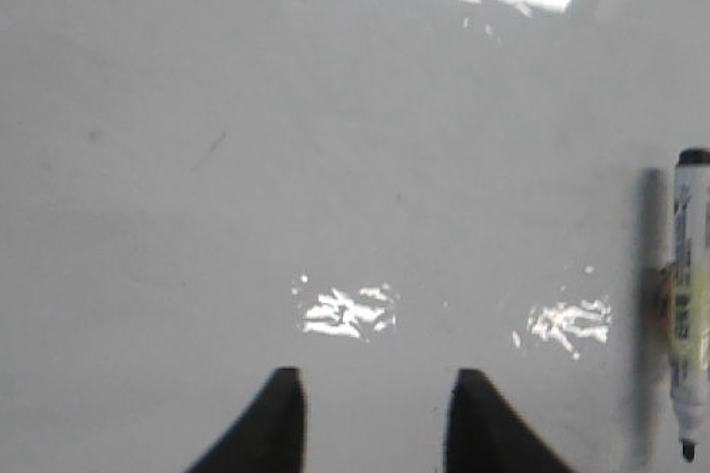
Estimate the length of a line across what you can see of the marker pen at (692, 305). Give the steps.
Actual size ≈ 13.5 cm
Endpoints: (687, 460), (698, 149)
Size in the image = √((698 − 687)² + (460 − 149)²) = 311 px
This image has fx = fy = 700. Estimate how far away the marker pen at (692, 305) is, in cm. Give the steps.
Depth = focal length × actual size / size in the image = 700 × 13.5 / 311 = 30.4 cm
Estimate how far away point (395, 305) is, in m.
0.264
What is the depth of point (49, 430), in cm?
22.3
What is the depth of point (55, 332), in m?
0.223
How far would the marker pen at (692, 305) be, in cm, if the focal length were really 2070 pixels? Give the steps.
Depth = focal length × actual size / size in the image = 2070 × 13.5 / 311 = 89.9 cm
